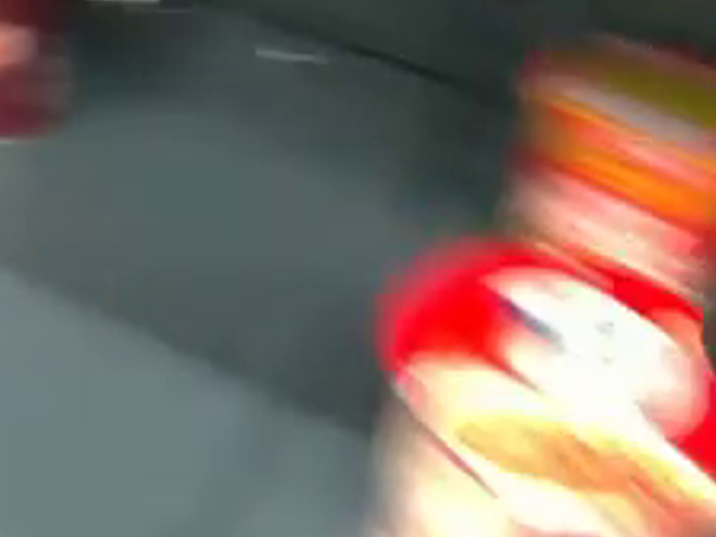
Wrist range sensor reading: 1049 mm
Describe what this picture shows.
A very blurry view of brightly coloured red, white and orange packaging on the right, against a grey surface, with a dark red item partly visible in the top left corner.

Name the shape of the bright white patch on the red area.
Roughly oval

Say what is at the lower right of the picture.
Blurry red, white and yellow packaging

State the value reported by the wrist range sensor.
The wrist range sensor reads 1049 mm.

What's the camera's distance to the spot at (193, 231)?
~454 millimetres

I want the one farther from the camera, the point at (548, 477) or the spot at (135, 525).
the spot at (135, 525)

